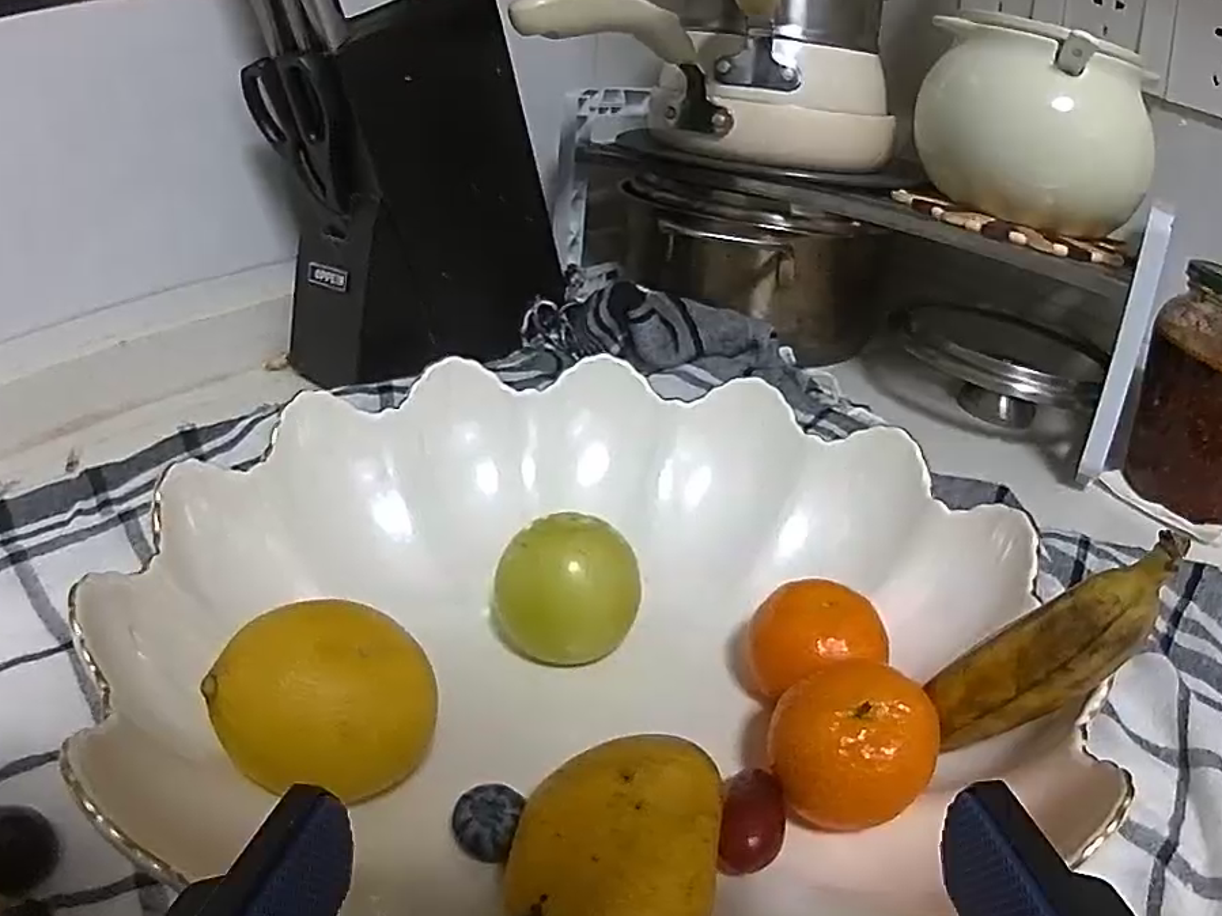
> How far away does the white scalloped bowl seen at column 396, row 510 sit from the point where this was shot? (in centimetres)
Around 30.2cm.
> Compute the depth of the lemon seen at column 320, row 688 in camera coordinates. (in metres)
Around 0.189m.
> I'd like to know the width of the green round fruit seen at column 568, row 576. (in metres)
Around 0.046m.
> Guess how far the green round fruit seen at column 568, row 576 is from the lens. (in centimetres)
Around 25.8cm.
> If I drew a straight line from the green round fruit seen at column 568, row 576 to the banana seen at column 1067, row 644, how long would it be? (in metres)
Around 0.146m.
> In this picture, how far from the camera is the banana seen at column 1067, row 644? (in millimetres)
Around 184mm.
